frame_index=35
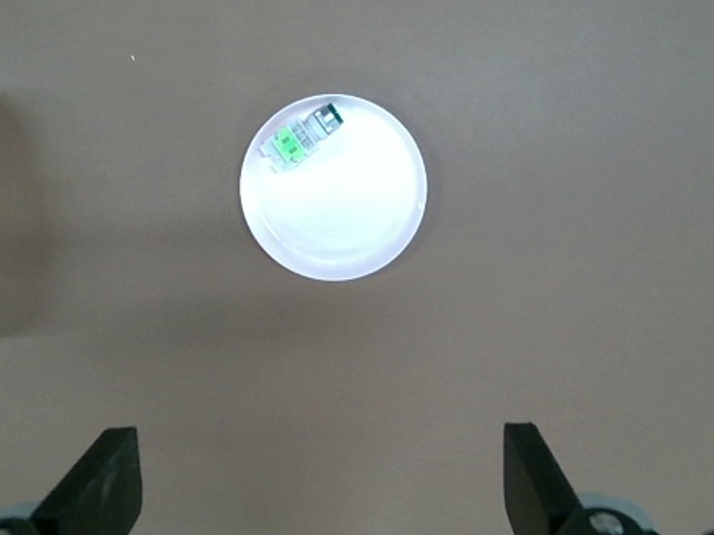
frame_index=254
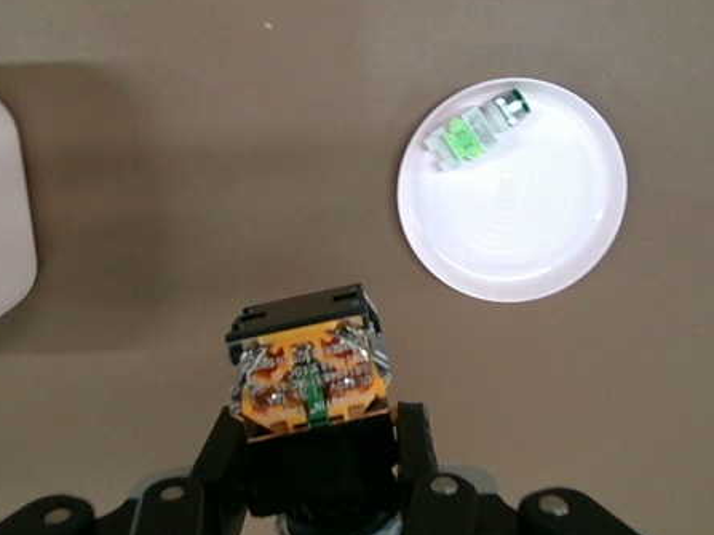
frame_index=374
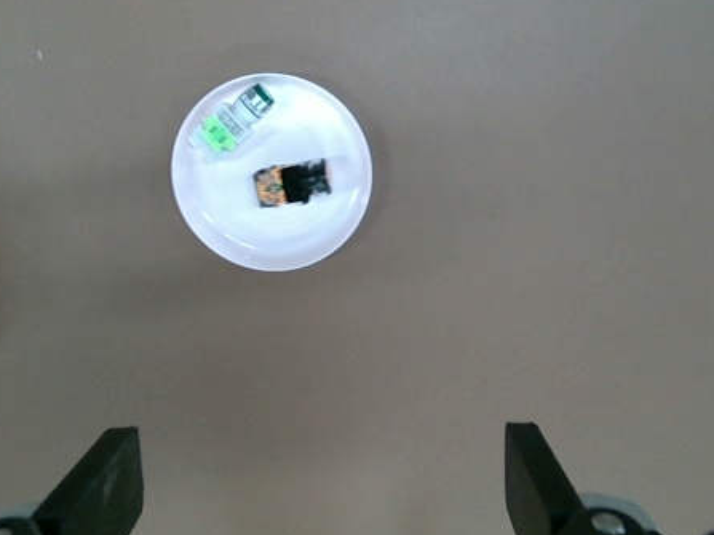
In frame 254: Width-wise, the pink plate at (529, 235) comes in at 7.4 inches.
